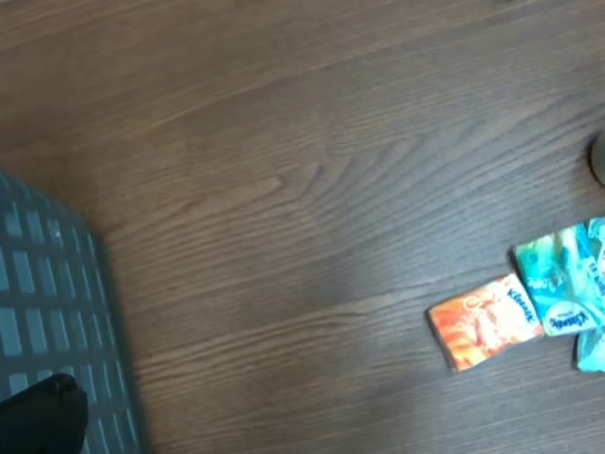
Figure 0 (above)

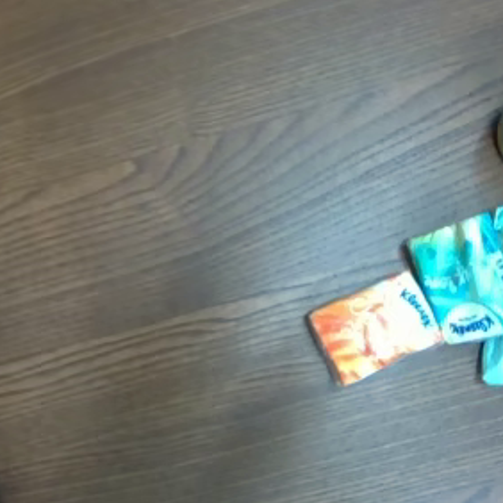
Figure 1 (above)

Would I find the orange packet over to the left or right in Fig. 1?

Right

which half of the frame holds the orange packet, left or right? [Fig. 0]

Right

